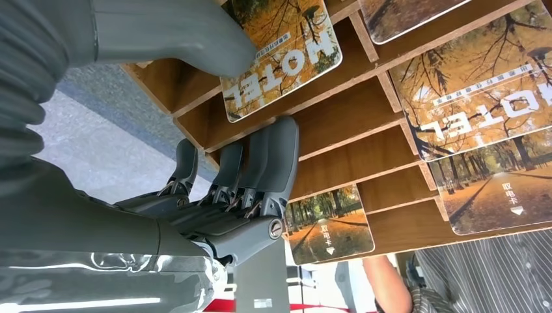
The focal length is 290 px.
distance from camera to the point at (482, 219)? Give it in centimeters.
From the viewpoint of this photo, the point at (482, 219) is 13.1cm away.
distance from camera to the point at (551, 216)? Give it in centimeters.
From the viewpoint of this photo, the point at (551, 216) is 12.0cm away.
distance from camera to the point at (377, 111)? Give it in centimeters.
From the viewpoint of this photo, the point at (377, 111) is 12.6cm away.
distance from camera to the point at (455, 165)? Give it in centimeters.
From the viewpoint of this photo, the point at (455, 165) is 13.3cm away.
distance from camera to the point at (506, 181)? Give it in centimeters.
From the viewpoint of this photo, the point at (506, 181) is 12.8cm away.
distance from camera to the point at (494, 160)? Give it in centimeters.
From the viewpoint of this photo, the point at (494, 160) is 12.9cm away.
